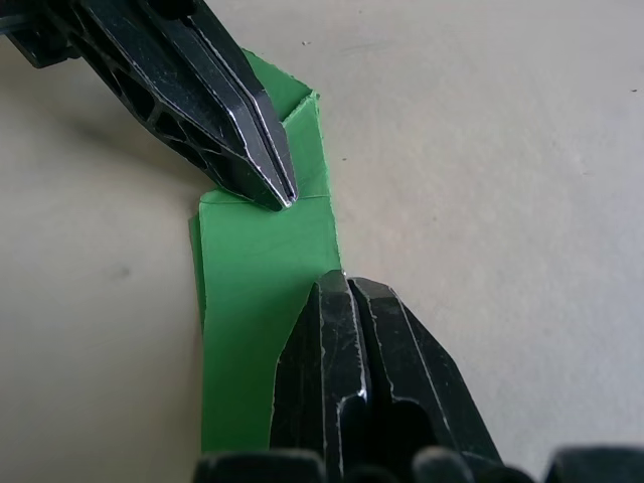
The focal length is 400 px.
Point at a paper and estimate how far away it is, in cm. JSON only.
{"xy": [258, 272], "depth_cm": 10.4}
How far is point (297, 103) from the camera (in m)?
0.13
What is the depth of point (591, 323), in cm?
10.5
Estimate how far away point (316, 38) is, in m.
0.15
